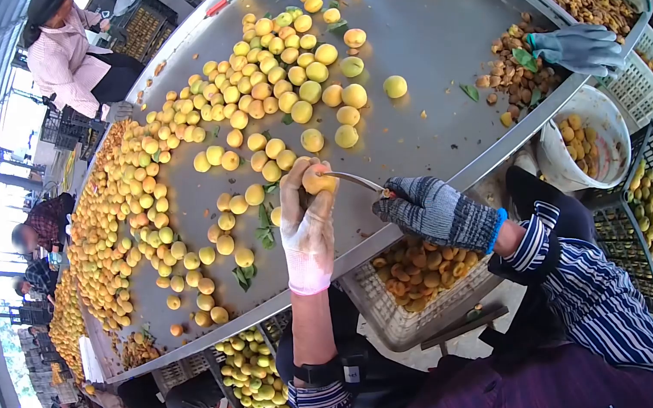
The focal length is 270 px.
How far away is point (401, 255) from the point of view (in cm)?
74.5

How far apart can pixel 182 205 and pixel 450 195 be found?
2.194 feet

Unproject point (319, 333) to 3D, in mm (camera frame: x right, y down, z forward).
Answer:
(-10, 168, 313)

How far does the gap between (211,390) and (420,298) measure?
0.752m

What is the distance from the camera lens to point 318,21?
54.3 cm

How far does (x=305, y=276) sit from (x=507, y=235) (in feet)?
0.739

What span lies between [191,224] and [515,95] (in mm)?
789

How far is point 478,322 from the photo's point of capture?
0.647 metres

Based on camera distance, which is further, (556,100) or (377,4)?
(377,4)

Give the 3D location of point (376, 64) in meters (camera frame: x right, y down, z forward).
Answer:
(0.102, -0.283, 0.477)

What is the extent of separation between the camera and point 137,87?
82.9 cm

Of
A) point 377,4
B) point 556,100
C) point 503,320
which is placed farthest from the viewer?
point 503,320

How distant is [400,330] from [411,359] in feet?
0.842

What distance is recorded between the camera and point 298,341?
0.312 m

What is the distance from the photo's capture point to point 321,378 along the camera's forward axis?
30.2cm

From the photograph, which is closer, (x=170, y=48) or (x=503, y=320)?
(x=503, y=320)

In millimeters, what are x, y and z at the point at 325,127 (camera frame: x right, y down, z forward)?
(-1, -149, 501)

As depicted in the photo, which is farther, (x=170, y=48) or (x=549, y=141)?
(x=170, y=48)

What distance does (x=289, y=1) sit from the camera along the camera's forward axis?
0.575 m

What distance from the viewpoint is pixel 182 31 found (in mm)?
744

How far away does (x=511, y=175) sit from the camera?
523mm

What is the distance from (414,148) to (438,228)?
21.9cm

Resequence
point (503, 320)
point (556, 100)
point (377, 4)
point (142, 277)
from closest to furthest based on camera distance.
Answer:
point (556, 100) < point (377, 4) < point (503, 320) < point (142, 277)
